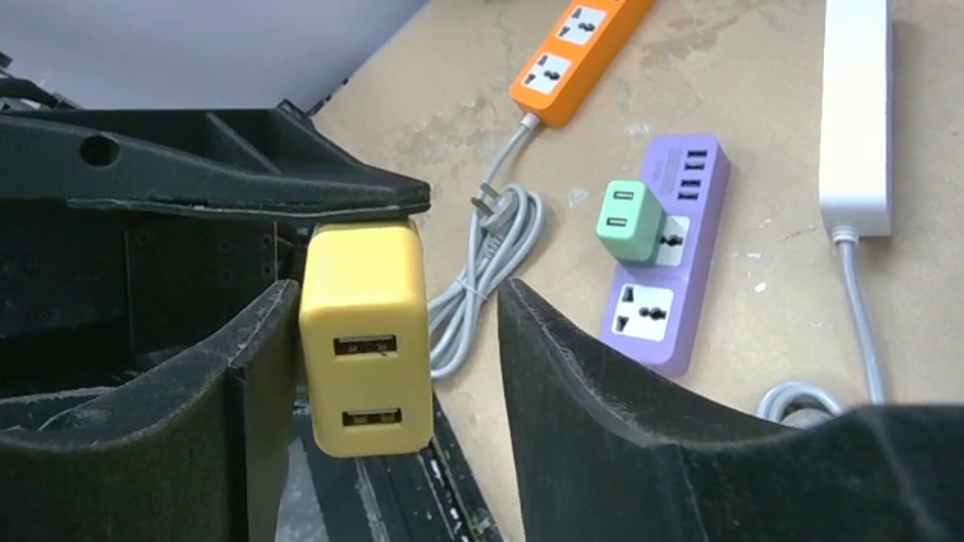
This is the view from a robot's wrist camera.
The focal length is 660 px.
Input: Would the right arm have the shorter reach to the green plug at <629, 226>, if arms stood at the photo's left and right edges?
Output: yes
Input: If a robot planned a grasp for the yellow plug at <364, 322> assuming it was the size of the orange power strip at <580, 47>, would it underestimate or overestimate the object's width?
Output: overestimate
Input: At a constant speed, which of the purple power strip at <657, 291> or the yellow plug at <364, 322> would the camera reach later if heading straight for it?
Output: the purple power strip
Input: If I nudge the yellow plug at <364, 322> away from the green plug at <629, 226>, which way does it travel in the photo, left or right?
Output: left
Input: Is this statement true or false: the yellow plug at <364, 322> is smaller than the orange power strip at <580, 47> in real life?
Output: true
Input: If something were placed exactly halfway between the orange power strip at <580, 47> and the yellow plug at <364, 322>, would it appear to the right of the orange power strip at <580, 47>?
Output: no
